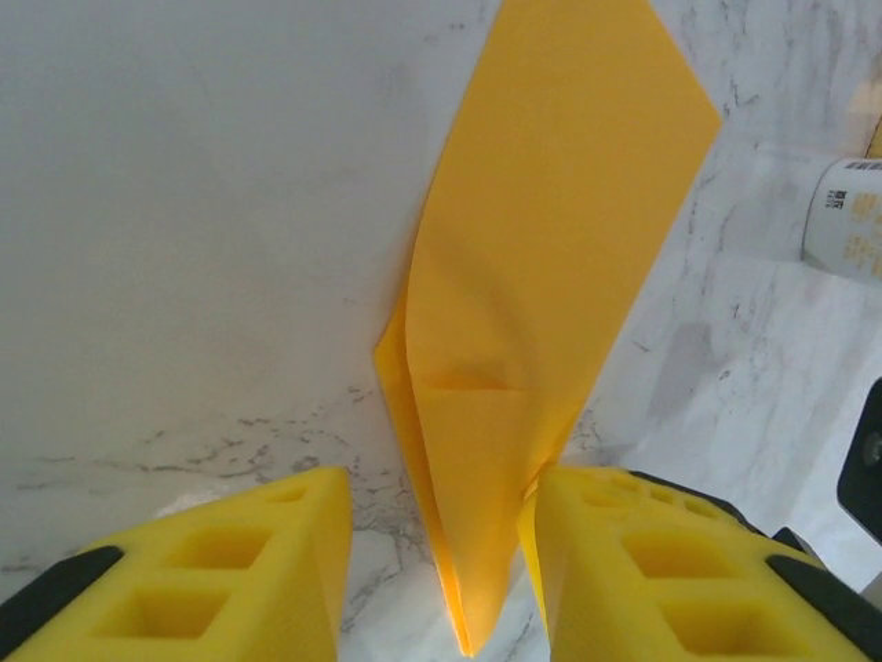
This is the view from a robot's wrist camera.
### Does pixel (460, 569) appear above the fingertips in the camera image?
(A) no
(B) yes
(A) no

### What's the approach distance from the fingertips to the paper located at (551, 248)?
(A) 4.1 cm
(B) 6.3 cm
(B) 6.3 cm

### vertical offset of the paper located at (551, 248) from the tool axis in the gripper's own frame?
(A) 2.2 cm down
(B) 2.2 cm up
(B) 2.2 cm up

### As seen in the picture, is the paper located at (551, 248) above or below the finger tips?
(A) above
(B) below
(A) above

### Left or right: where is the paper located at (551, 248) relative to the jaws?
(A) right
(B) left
(A) right

